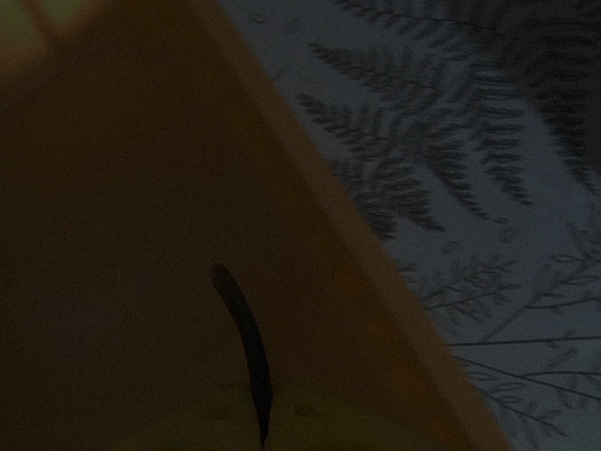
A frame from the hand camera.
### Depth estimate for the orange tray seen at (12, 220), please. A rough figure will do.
Its depth is about 19 centimeters.

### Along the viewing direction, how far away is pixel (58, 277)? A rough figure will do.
Looks like 18 centimeters.

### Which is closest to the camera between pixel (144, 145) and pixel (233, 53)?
Pixel (233, 53) is in front.

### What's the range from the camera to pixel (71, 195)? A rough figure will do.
It's 19 centimeters away.

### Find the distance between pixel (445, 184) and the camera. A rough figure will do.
17 centimeters.

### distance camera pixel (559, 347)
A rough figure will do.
That's 16 centimeters.

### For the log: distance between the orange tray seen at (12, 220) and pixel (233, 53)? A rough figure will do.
It comes to 12 centimeters.

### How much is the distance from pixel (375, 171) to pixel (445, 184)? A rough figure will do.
approx 2 centimeters

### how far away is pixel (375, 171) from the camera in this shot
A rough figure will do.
It's about 17 centimeters away.

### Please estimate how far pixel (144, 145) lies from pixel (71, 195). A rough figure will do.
It's about 3 centimeters.

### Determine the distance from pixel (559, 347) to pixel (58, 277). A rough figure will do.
~16 centimeters

